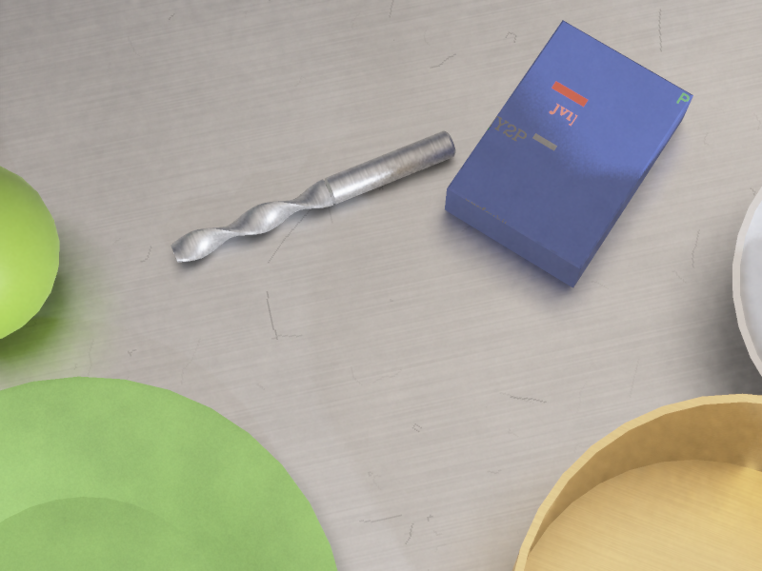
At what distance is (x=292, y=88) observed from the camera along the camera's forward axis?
70.9 centimetres

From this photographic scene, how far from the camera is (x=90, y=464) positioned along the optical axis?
0.65 m

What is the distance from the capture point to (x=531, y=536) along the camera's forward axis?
21.79 inches

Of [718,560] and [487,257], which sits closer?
[718,560]

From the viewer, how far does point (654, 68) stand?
28.03 inches

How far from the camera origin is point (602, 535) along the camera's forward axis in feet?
2.11

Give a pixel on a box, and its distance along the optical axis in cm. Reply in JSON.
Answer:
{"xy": [567, 152], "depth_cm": 67.0}

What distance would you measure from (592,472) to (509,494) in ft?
0.19

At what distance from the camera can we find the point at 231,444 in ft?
2.10

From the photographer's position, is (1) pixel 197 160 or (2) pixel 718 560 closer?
(2) pixel 718 560

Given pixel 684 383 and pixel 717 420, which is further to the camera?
pixel 684 383

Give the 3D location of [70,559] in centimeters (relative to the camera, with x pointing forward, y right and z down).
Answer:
(64.2, -12.6, 11.1)

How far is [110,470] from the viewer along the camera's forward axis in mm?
649

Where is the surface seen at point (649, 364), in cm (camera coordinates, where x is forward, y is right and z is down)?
(67.0, 11.3, 3.3)

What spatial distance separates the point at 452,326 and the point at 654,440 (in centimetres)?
10.9

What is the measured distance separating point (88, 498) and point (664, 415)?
9.40 inches

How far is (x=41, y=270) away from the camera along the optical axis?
0.64m
